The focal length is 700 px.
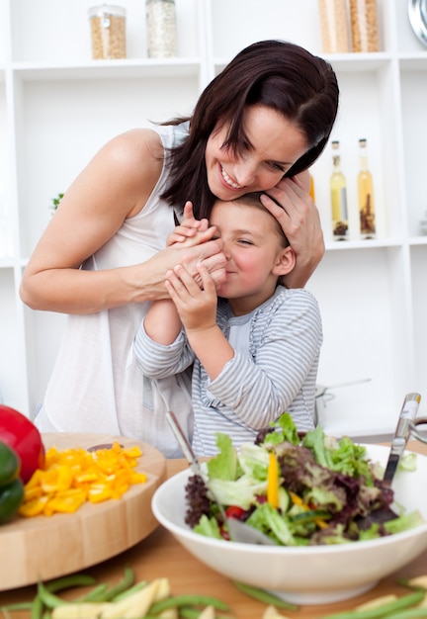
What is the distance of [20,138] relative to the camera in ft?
8.57

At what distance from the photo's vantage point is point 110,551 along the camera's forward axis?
2.45 feet

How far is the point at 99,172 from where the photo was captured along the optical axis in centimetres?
137

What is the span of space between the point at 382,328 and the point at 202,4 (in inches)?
58.0

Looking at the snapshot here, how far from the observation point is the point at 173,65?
2582mm

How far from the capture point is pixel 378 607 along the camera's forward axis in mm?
620

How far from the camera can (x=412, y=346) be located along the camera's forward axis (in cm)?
270

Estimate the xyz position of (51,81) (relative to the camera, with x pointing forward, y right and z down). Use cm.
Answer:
(276, -64, -90)

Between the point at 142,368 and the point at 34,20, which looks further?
the point at 34,20

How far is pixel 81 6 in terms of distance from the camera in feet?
9.05

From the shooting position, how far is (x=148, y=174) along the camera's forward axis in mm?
1405

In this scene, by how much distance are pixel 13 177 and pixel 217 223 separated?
4.60 ft

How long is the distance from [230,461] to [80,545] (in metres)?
0.19

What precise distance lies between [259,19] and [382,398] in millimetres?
1648

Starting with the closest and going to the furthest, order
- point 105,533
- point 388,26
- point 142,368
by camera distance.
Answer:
point 105,533 → point 142,368 → point 388,26

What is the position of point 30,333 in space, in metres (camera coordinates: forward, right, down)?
(2.60, -0.68, 0.09)

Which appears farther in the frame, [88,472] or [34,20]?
[34,20]

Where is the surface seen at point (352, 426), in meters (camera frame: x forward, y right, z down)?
(2.70, 0.54, 0.45)

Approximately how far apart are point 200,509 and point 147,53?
2.32m

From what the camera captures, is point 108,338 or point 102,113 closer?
point 108,338

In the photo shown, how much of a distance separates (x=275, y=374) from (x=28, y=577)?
64cm

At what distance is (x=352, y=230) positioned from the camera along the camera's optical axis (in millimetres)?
2889

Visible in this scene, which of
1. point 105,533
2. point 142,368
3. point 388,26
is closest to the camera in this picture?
point 105,533
